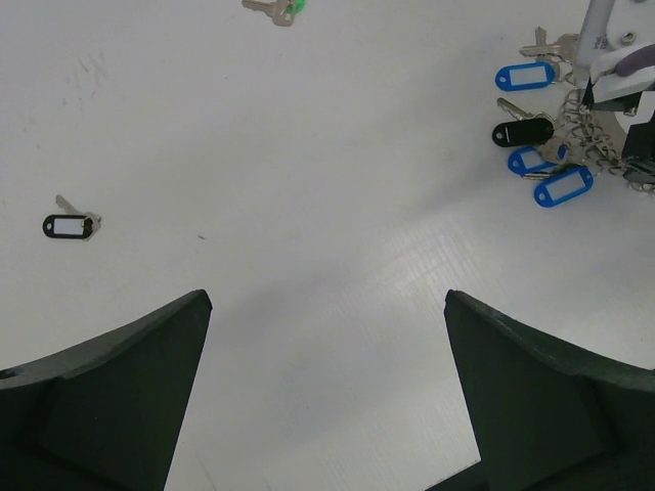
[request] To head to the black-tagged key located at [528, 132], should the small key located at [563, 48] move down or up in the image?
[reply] down
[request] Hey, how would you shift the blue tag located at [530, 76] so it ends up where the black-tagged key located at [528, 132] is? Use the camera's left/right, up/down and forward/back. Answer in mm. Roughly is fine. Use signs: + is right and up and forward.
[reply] -7, -52, -9
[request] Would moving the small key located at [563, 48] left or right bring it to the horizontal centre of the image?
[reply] left
